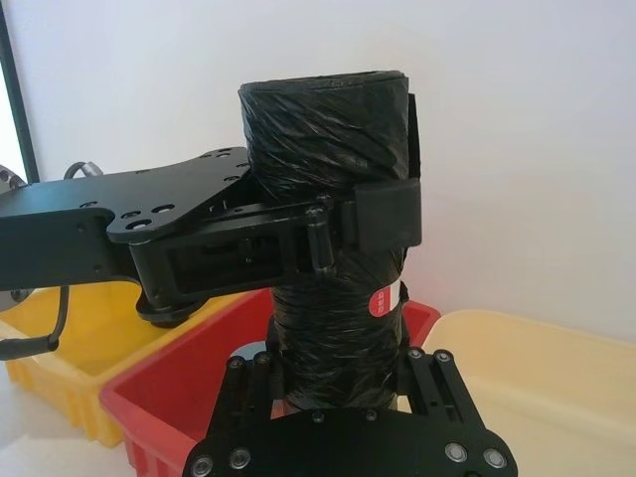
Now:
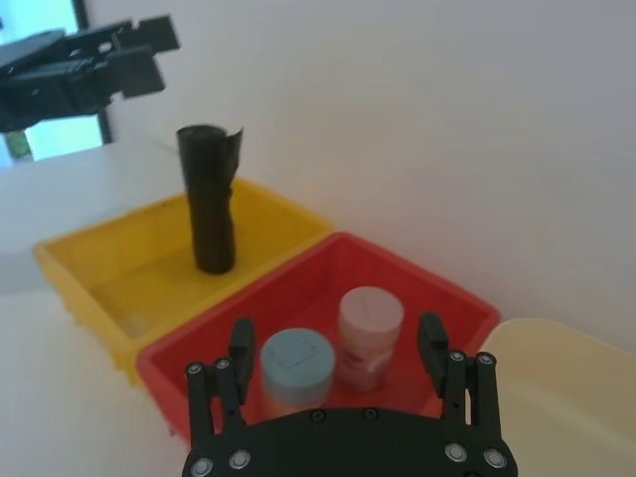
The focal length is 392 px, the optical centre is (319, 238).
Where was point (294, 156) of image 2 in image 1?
hidden
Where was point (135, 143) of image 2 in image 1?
hidden
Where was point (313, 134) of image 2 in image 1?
hidden
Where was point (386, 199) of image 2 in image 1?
hidden
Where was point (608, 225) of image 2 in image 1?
[508, 222]
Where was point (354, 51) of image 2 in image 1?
hidden
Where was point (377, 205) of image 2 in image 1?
hidden
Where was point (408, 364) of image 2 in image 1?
hidden
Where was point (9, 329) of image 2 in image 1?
out of view
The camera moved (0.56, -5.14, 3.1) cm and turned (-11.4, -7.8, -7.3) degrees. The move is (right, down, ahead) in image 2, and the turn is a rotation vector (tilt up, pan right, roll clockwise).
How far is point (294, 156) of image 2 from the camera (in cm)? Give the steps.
Match in image 1: hidden, so can't triangulate
Depth ≈ 53.9 cm
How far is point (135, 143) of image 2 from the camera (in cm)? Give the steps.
Match in image 1: hidden, so can't triangulate
Depth ≈ 73.6 cm
